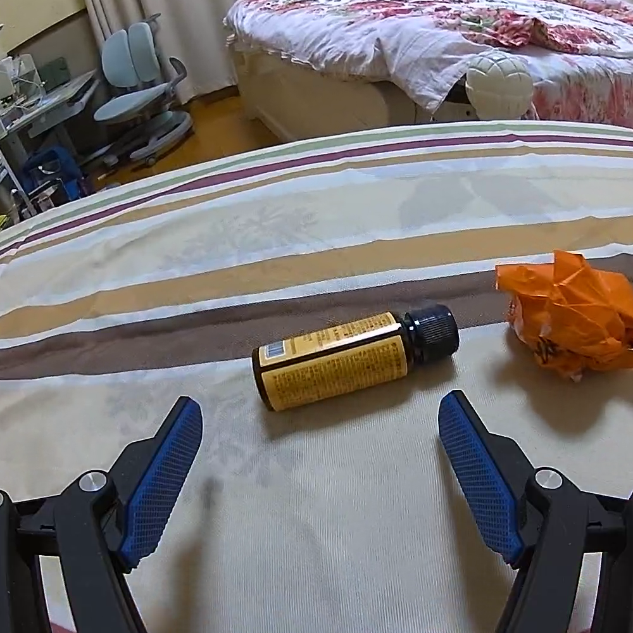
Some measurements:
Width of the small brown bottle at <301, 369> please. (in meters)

0.023 m

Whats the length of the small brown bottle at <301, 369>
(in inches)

2.8 in

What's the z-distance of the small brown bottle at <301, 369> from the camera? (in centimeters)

12.5 cm

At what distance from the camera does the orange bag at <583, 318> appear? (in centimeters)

9.9 cm

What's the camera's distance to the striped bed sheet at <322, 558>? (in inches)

4.0 in

